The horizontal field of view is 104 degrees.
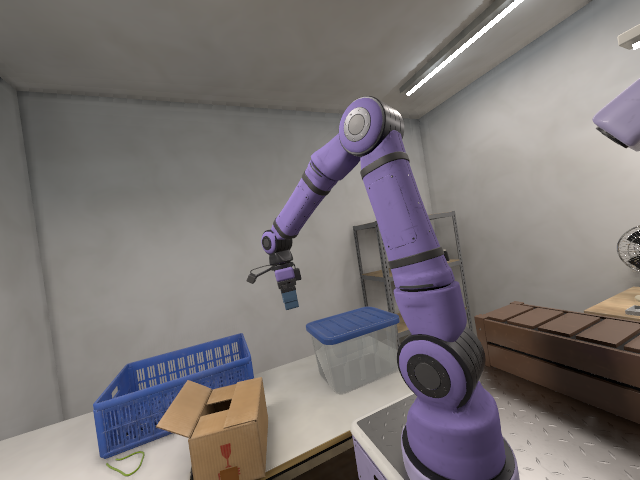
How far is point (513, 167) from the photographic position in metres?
2.023

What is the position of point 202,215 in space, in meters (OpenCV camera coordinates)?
(-0.895, -0.187, 1.908)

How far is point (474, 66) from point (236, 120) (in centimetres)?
196.0

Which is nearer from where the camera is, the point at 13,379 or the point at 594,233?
the point at 13,379

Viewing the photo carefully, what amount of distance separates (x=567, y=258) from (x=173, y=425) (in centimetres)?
246.6

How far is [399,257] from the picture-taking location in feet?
1.523

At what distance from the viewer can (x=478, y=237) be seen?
2.367 m

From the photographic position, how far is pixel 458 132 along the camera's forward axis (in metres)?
2.408

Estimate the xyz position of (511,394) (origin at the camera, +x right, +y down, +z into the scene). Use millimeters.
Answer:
(480, 387, 628)

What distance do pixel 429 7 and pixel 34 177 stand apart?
8.380 ft

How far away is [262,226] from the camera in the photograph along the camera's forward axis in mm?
2077

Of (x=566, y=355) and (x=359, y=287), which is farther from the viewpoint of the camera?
(x=359, y=287)

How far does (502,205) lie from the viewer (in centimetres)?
213.7

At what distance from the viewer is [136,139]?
1.775m

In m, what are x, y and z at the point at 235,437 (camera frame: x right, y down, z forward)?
(-0.241, 0.563, 0.714)

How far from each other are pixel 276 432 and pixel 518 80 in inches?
107.52

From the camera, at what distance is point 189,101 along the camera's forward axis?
75.02 inches

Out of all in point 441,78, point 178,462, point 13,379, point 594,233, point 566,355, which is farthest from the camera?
point 441,78

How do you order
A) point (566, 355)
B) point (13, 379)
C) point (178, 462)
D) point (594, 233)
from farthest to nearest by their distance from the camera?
point (594, 233) → point (13, 379) → point (178, 462) → point (566, 355)

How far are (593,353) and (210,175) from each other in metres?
2.147

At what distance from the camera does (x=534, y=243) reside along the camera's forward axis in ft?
6.434

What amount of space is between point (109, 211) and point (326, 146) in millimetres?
1822
